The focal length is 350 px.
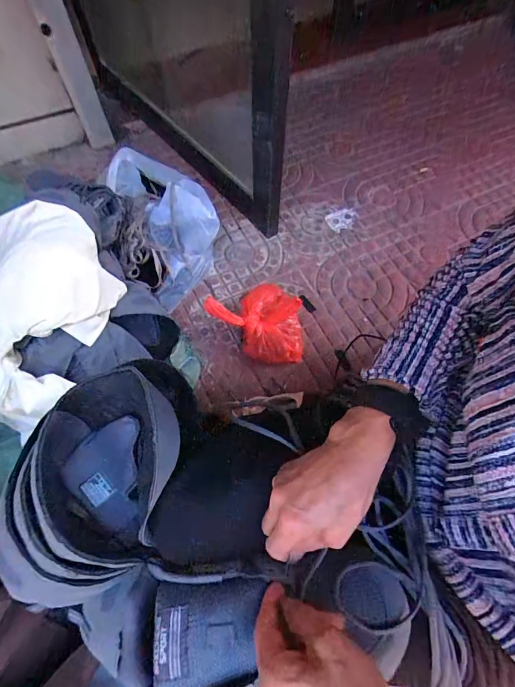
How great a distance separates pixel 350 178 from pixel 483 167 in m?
0.49

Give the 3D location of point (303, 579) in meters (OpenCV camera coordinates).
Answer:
(0.037, 0.195, 0.286)

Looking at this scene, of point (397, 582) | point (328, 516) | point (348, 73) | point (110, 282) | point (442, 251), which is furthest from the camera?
point (442, 251)

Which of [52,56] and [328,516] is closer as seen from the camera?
[328,516]

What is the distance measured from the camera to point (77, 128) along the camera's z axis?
1.12 m

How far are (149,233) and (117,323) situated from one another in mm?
284

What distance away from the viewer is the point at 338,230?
109.1 centimetres

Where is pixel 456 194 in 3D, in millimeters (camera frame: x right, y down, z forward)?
(655, -491, 1181)

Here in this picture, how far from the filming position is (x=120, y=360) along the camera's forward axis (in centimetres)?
74.8

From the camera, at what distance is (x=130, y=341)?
764 mm

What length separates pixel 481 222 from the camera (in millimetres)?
1119

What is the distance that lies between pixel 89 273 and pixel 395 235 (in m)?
0.85

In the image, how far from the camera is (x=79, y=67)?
39.85 inches

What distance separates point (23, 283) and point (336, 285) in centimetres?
72.0

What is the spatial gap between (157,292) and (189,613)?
73.7 centimetres

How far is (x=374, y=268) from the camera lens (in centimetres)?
101.0

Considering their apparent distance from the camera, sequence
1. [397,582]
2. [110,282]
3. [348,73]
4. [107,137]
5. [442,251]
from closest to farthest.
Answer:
[397,582] → [110,282] → [348,73] → [442,251] → [107,137]

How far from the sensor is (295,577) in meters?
0.29

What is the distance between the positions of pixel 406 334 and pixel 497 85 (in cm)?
146.8

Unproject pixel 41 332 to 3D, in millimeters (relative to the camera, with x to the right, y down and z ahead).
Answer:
(-404, -21, 660)

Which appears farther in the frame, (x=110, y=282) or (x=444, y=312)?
(x=110, y=282)

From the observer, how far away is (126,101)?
110.9 centimetres

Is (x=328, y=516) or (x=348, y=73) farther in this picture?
(x=348, y=73)
